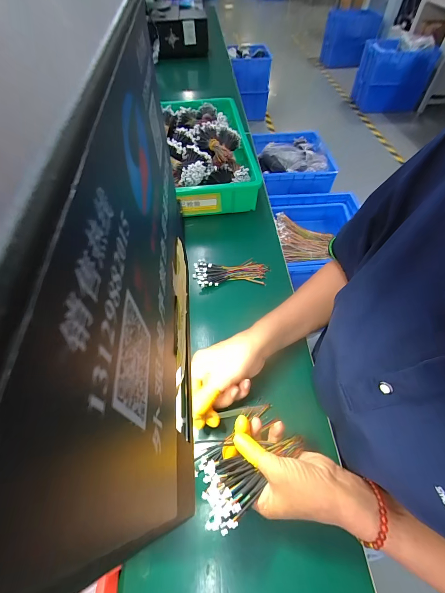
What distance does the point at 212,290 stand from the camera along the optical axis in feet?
1.551

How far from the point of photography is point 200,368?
0.326 meters

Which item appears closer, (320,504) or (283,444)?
(320,504)

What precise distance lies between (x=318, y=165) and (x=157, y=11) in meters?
0.913

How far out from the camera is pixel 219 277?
18.61 inches

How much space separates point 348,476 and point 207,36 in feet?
5.252

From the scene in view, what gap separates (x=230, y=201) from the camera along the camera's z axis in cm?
54.2

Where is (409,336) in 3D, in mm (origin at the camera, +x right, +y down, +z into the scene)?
(156, 33, 227)

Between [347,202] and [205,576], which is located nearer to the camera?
[205,576]

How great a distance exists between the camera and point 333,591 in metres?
0.270

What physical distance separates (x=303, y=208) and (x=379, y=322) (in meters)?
0.959

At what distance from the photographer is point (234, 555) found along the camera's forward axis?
0.925 ft

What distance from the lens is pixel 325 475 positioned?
0.852 ft

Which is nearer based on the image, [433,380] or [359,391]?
[433,380]

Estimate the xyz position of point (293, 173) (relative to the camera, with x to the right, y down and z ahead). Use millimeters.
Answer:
(316, -549, 1223)

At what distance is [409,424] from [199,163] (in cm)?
52.8

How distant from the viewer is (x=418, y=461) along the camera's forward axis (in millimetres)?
212

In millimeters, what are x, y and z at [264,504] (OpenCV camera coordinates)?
(41, 203, 267)

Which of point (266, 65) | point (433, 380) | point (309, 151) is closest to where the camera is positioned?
point (433, 380)

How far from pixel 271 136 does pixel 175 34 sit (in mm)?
599

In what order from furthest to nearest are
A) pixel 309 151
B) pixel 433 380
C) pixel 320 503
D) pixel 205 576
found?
pixel 309 151
pixel 205 576
pixel 320 503
pixel 433 380

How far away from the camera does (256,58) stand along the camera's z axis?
2.139m

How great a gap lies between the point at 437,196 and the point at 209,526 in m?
0.371
